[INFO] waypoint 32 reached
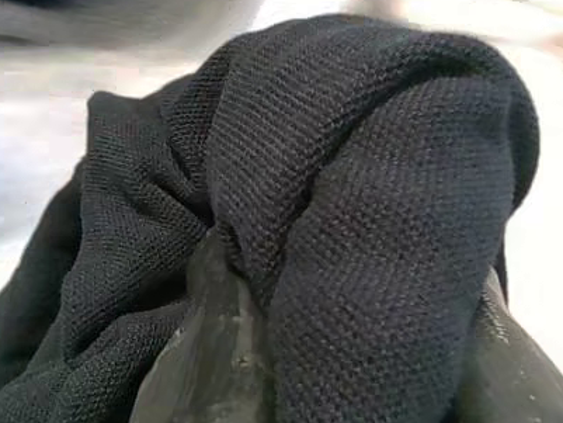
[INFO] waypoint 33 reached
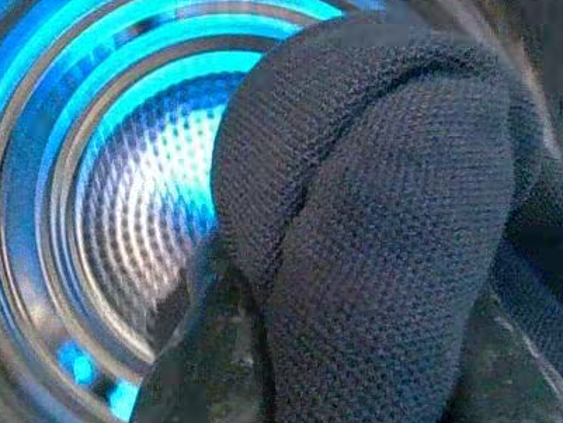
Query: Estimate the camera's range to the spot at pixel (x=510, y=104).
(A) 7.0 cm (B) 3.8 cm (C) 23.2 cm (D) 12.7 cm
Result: (A)
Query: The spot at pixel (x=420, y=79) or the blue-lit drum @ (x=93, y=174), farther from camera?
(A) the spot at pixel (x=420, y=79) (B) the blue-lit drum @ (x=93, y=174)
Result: (B)
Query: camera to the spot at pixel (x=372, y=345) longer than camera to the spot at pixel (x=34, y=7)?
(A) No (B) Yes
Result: (A)
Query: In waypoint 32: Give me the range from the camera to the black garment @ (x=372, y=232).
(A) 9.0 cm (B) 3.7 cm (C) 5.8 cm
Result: (C)
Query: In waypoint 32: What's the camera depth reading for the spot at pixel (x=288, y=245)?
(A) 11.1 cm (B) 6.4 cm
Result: (B)
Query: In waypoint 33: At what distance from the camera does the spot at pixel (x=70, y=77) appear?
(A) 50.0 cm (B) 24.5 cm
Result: (A)
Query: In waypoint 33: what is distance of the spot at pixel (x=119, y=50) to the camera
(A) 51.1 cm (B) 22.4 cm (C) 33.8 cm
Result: (A)
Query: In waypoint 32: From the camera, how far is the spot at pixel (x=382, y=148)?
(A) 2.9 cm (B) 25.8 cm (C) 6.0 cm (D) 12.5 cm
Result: (C)
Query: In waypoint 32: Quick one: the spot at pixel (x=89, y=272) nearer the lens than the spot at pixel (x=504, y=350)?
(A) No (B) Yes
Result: (A)
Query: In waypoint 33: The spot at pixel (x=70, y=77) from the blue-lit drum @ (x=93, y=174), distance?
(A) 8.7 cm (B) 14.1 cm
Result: (A)
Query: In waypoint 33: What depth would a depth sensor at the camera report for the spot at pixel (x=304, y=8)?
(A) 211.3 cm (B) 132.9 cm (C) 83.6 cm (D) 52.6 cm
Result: (D)
